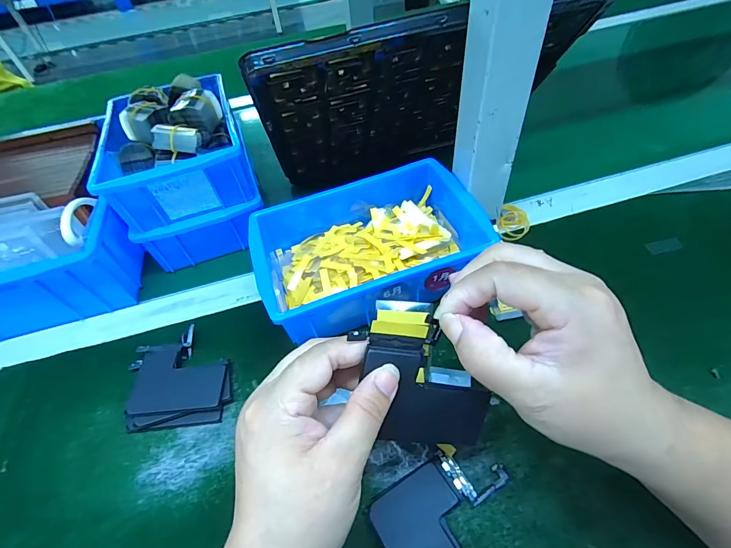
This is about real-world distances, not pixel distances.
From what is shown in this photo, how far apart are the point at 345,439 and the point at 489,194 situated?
0.882 ft

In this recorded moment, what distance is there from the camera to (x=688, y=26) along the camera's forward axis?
113.1 centimetres

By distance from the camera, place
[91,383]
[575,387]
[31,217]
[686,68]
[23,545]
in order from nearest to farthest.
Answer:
[575,387] → [23,545] → [91,383] → [31,217] → [686,68]

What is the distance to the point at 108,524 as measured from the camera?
0.829ft

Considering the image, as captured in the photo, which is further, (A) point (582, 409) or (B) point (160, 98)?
(B) point (160, 98)

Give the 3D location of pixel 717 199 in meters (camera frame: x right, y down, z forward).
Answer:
(0.391, -0.083, 0.408)

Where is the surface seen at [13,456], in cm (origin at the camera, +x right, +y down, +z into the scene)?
(-27.9, 14.5, 29.1)

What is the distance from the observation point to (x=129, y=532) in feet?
0.814

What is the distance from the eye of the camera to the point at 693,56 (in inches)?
48.33

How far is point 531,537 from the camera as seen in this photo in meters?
0.227

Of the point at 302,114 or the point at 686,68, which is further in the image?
the point at 686,68

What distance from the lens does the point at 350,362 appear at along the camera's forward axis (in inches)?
7.40

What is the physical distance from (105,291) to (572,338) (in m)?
0.398

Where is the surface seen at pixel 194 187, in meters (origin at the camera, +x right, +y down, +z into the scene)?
(-0.161, -0.082, 0.347)

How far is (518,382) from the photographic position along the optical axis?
0.155 meters

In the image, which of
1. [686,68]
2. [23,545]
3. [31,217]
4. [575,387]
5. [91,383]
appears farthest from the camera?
[686,68]

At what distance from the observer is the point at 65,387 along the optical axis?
32.7 cm

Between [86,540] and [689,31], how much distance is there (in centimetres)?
176.9

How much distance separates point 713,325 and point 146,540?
468 millimetres

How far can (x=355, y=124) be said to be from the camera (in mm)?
393

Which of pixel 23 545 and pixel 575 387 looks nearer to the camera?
pixel 575 387

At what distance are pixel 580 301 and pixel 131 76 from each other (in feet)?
3.427

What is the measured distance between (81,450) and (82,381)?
0.213 feet
